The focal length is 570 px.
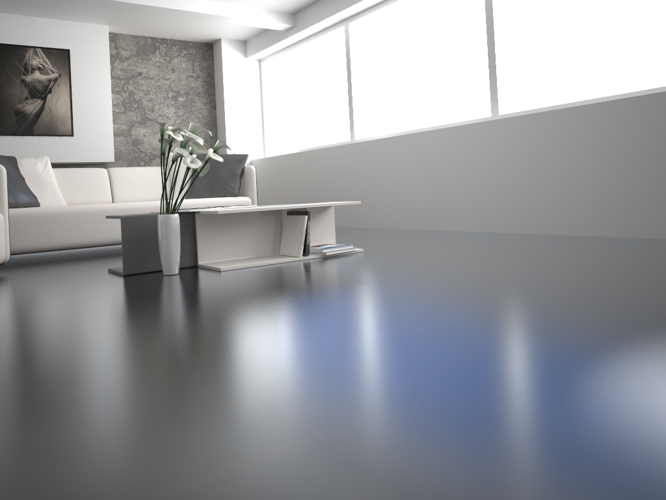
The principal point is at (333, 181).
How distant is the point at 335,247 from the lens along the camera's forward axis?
3415mm

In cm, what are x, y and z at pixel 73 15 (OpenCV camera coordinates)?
(-291, -185, 642)

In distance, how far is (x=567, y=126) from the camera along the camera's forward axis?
3899 millimetres

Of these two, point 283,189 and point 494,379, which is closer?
point 494,379

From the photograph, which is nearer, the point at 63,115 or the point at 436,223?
the point at 436,223

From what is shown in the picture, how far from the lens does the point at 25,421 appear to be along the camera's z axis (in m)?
1.04

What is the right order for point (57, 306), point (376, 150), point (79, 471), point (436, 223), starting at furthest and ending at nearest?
point (376, 150) → point (436, 223) → point (57, 306) → point (79, 471)

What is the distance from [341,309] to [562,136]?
268 cm

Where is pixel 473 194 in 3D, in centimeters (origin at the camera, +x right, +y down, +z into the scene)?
(113, 11, 460)

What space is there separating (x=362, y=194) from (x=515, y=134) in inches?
76.3

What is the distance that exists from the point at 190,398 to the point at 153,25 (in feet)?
21.4

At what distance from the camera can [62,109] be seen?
651 centimetres

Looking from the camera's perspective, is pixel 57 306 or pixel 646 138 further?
pixel 646 138

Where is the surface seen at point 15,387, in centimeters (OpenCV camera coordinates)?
(-68, 44, 123)

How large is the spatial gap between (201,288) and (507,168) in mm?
2702

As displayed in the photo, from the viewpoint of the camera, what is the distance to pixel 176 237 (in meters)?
2.94

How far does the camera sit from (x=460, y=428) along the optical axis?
0.91 meters

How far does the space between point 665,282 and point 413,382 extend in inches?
53.5

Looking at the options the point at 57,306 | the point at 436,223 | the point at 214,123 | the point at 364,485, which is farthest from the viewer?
the point at 214,123

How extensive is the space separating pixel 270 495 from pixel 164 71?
7309 mm

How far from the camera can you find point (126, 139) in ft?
23.5

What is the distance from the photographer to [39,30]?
6.42 meters

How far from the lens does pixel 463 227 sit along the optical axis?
15.4 feet
